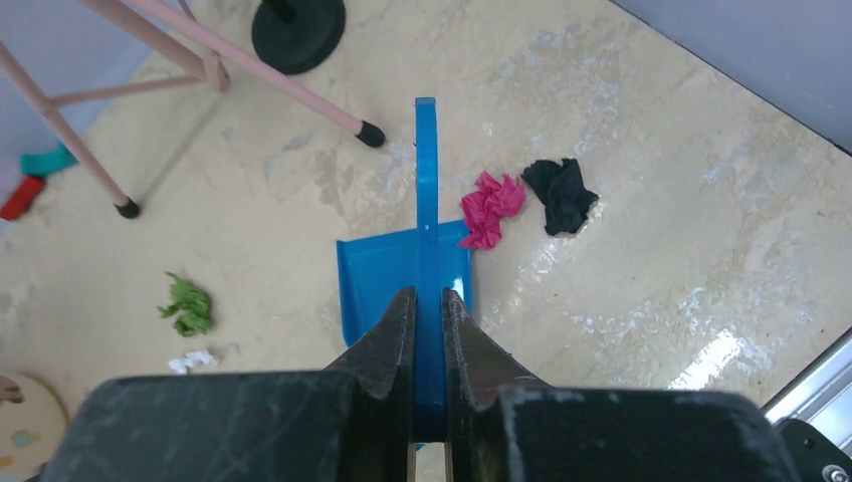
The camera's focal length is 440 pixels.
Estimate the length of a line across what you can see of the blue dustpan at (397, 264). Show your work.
True size ≈ 12.3 cm
Edge pixels: (339, 268), (471, 260)
Size in pixels = √((471 − 339)² + (268 − 260)²) = 132 px
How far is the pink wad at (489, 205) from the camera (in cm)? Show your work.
True size ≈ 7.1 cm
Edge pixels: (462, 247), (510, 175)
Size in pixels = √((510 − 462)² + (247 − 175)²) = 87 px
Distance from the camera = focal length × true size ÷ size in pixels = 440 × 7.1 ÷ 87 = 35.9 cm
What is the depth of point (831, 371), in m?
0.293
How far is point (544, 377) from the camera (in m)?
0.347
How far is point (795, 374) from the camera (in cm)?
30.0
